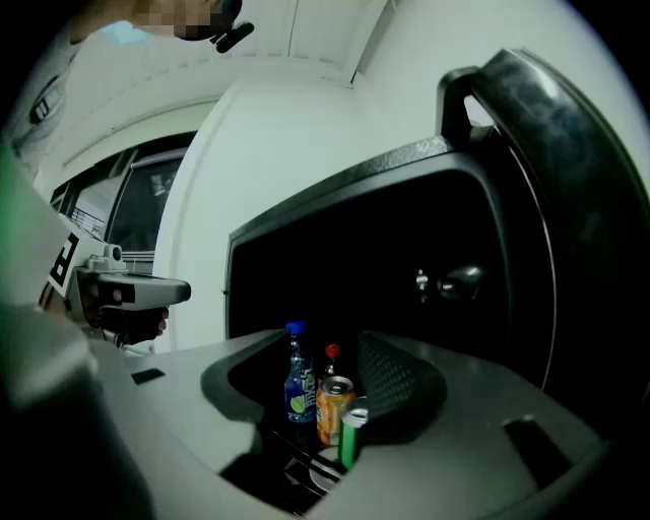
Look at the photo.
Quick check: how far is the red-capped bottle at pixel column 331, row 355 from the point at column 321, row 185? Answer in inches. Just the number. 11.2
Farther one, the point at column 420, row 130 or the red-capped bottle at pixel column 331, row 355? point at column 420, row 130
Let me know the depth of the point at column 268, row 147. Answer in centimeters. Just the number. 63.7
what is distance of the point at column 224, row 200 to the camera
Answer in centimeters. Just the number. 54.5
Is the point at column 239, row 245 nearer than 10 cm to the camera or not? No.
